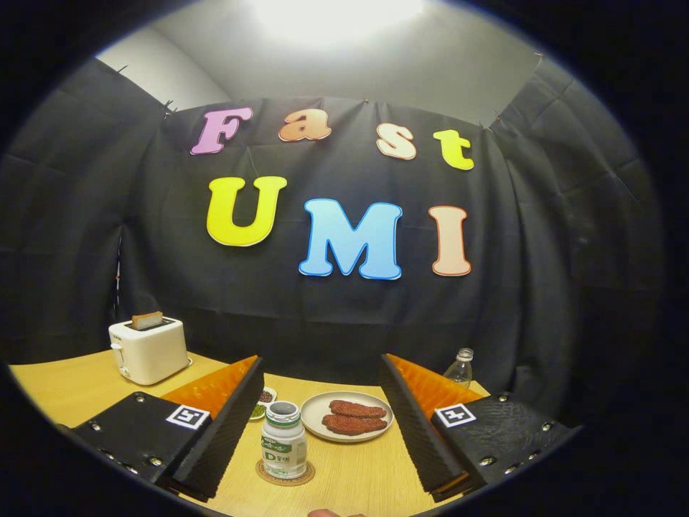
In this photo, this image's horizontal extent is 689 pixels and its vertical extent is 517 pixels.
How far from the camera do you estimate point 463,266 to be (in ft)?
2.574

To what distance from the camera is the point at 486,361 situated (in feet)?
2.259

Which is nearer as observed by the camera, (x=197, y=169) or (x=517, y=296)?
(x=517, y=296)

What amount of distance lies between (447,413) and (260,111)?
50.40 inches

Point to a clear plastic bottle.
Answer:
(458, 369)

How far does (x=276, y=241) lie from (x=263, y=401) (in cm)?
58.2

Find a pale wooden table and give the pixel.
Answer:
(354, 481)

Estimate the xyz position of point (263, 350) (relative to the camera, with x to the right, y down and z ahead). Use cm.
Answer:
(-28.2, 37.2, 73.3)

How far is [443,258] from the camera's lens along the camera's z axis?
0.788 meters

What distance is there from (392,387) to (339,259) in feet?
2.223

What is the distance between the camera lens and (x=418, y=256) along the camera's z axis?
791 millimetres

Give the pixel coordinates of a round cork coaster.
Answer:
[306,476]

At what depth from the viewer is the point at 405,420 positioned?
0.275 ft

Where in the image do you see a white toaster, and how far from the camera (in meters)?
(148, 350), 0.368 meters

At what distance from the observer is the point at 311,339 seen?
74.4 centimetres

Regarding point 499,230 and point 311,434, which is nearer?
point 311,434

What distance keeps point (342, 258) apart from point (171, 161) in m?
0.979

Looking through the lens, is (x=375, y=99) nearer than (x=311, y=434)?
No

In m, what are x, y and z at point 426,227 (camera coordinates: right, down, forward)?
(0.297, -0.127, 0.808)

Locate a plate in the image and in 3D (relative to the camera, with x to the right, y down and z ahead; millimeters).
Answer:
[313, 411], at (-61, 385, 412)

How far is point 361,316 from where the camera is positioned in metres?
0.759

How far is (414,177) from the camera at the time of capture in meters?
0.840
